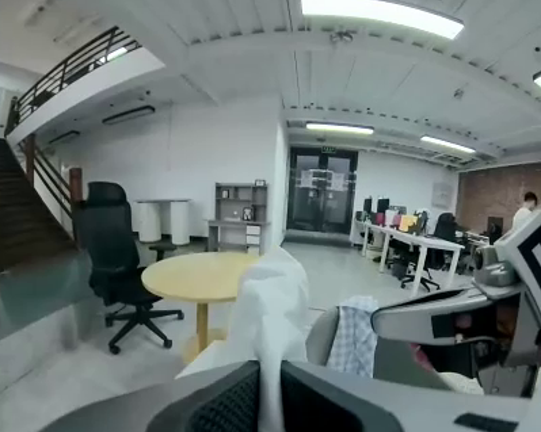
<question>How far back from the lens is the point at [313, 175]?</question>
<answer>Around 558 centimetres</answer>
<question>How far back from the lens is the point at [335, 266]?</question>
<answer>Around 343 centimetres</answer>
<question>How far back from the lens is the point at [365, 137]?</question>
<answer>Around 448 centimetres</answer>
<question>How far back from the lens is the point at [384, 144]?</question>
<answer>Around 472 centimetres</answer>
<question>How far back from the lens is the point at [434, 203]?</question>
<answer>Around 477 centimetres</answer>
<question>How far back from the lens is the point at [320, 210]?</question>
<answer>Around 560 centimetres</answer>
